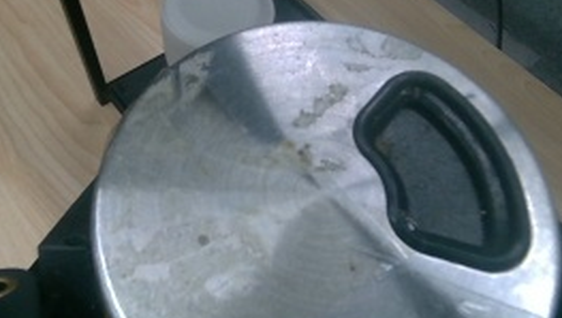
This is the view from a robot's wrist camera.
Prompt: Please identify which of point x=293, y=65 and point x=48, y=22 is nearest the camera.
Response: point x=293, y=65

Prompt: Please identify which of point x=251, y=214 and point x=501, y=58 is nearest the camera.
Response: point x=251, y=214

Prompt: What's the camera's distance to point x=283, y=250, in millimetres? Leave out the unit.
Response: 70

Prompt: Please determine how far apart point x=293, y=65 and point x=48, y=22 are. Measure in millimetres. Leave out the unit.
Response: 405

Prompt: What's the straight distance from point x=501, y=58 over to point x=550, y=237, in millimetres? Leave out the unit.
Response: 435

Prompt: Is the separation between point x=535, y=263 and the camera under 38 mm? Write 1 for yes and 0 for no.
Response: 0

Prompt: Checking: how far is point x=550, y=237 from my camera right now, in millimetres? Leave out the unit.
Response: 76

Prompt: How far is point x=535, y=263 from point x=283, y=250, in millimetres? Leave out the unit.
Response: 38

